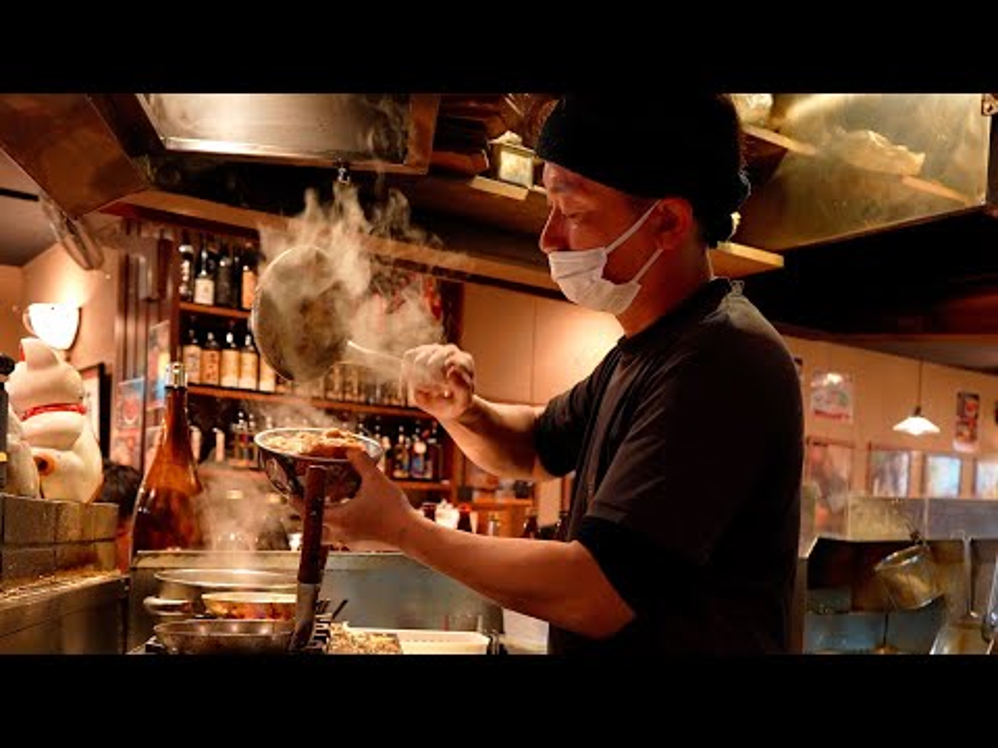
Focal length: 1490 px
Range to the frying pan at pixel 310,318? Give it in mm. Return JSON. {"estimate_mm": 1987}
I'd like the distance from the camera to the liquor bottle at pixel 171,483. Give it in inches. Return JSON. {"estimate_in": 86.7}
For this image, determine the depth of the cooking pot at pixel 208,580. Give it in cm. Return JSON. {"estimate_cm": 192.5}
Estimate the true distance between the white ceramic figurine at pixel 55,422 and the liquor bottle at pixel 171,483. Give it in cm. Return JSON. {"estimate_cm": 28.0}
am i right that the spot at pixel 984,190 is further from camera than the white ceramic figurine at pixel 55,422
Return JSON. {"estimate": true}
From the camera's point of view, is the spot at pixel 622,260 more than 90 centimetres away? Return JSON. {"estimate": true}
